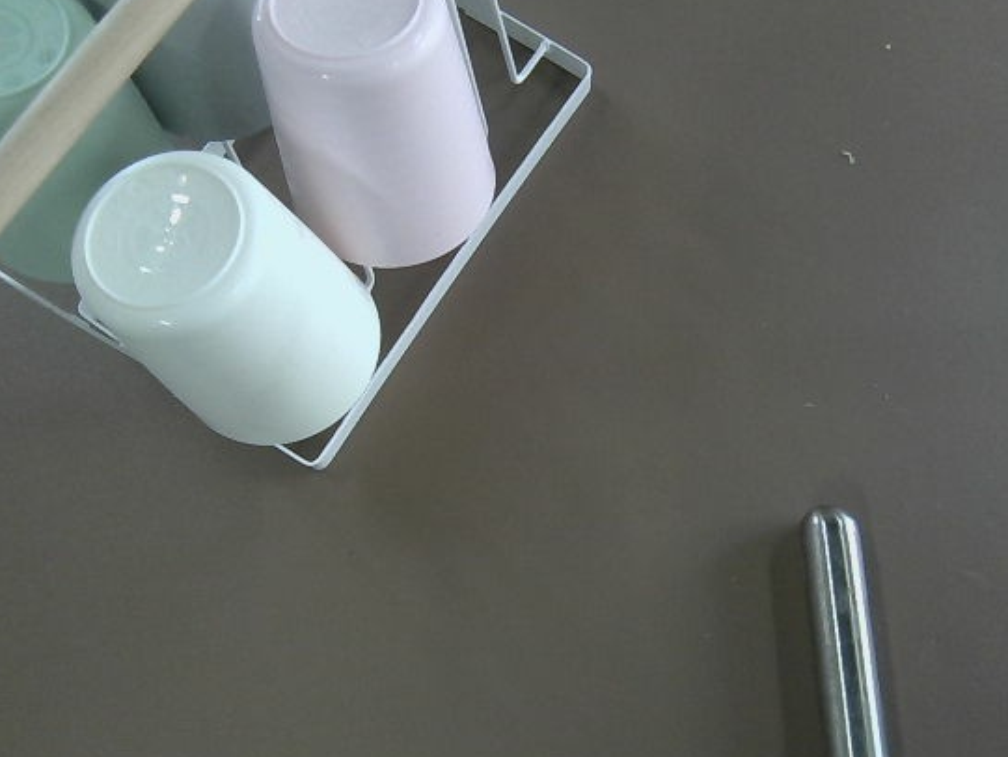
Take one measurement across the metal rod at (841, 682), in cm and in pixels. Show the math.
Real size ≈ 2.2 cm
Edges: (822, 685), (878, 679)
Size in pixels = √((878 − 822)² + (685 − 679)²) = 56 px
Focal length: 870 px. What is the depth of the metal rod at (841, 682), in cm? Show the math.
Distance = focal length × real size / size in pixels = 870 × 2.2 / 56 = 34.2 cm
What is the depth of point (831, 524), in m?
0.36
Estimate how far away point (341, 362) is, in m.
0.28
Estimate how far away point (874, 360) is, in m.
0.39
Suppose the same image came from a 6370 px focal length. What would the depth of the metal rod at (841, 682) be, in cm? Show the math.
Distance = focal length × real size / size in pixels = 6370 × 2.2 / 56 = 250.3 cm
